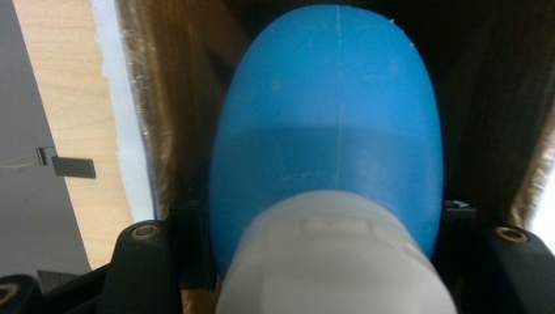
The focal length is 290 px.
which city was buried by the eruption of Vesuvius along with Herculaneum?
Pompeii
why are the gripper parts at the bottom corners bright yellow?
They aren't yellow, they're black.
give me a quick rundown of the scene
A smooth blue bottle-like object with a pale rounded end sits between the black gripper fingers. Behind it is a dark brown box-like space, and a light wood-look surface shows at the left.
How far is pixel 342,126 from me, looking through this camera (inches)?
2.6 inches.
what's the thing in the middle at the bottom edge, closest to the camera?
a blurry pale grey or white cap
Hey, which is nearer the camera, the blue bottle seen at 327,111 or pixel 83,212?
The blue bottle seen at 327,111.
